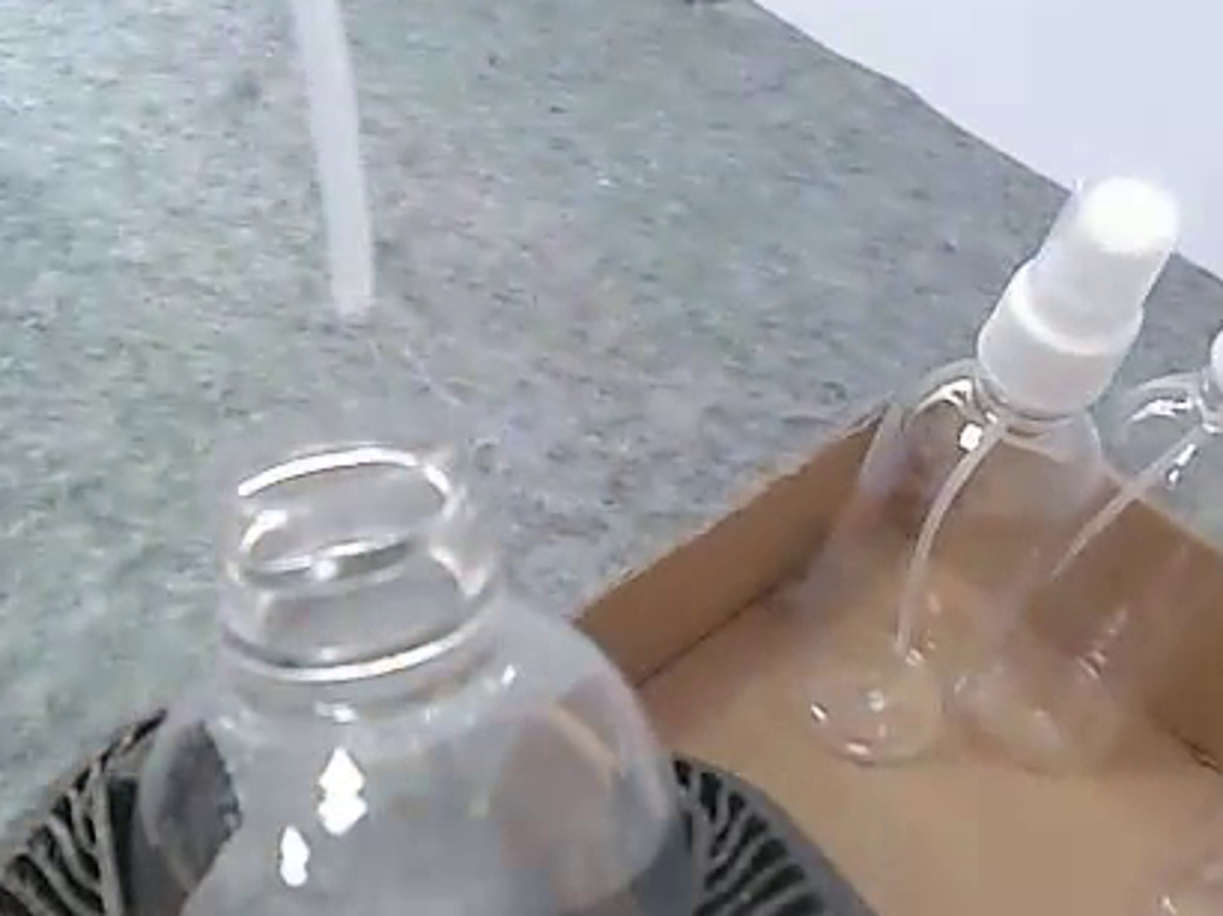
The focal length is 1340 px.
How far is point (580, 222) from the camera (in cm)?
45.9
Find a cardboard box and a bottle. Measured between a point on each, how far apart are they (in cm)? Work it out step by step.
Cardboard box: at (1006, 875), depth ≈ 30.4 cm
Bottle: at (416, 866), depth ≈ 10.8 cm
Gap across the image ≈ 13.6 cm
Depth gap = 30.4 - 10.8 = 19.6 cm
Straight-line distance = √(gap across the image² + depth gap²) = √(13.6² + 19.6²) = 23.9 cm
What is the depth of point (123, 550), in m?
0.34
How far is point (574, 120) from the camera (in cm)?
50.2
